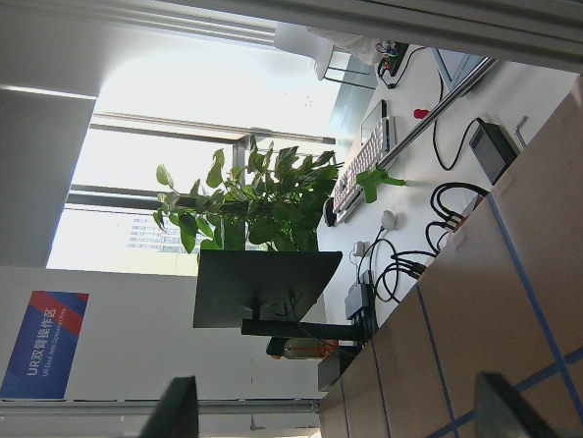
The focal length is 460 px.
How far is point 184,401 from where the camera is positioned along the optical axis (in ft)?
0.429

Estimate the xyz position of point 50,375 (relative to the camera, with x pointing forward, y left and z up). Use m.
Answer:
(2.254, 1.182, -0.769)

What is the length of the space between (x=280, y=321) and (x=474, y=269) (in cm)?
65.5

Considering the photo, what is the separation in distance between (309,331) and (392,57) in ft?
2.394

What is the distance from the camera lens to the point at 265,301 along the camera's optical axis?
117.6 centimetres

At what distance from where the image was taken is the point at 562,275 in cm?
47.9

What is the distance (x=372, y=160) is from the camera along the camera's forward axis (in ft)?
3.834

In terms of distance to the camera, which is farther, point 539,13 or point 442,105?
point 442,105

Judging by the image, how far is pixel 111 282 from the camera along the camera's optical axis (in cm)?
264.3

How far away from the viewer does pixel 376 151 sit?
1152mm

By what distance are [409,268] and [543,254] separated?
1.264 feet

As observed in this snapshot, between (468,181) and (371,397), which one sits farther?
(371,397)

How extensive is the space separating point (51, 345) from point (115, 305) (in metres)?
0.360

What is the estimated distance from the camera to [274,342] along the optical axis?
4.554ft

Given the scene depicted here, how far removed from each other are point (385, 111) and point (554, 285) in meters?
0.789

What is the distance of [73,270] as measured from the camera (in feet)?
8.669

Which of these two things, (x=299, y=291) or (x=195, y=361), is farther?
(x=195, y=361)

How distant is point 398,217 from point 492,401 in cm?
96.7

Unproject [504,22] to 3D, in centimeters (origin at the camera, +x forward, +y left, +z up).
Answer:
(39.0, -18.4, 17.0)

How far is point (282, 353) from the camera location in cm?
139.7

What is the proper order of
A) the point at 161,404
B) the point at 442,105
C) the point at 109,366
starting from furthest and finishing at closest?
the point at 109,366
the point at 442,105
the point at 161,404

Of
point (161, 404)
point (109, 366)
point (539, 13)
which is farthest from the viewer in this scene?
point (109, 366)

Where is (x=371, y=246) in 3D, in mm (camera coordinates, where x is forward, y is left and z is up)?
(1222, -215, -75)
